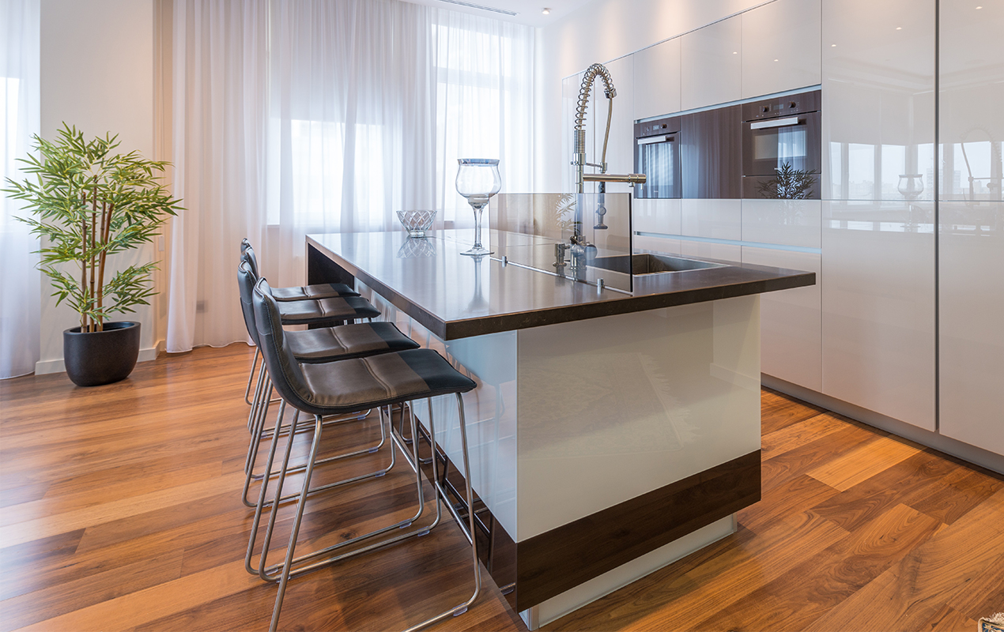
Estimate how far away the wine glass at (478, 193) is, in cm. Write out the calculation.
Edges: (477, 158), (477, 256)
Physical size ~ 37.0 cm
Size in the image = 256 - 158 = 98 px
Focal length ~ 560 px
Depth = focal length * physical size / size in the image = 560 * 37.0 / 98 = 211.4 cm
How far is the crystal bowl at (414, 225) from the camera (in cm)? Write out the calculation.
Edges: (396, 213), (436, 213)
Physical size ~ 20.8 cm
Size in the image = 436 - 396 = 40 px
Depth = focal length * physical size / size in the image = 560 * 20.8 / 40 = 291.2 cm
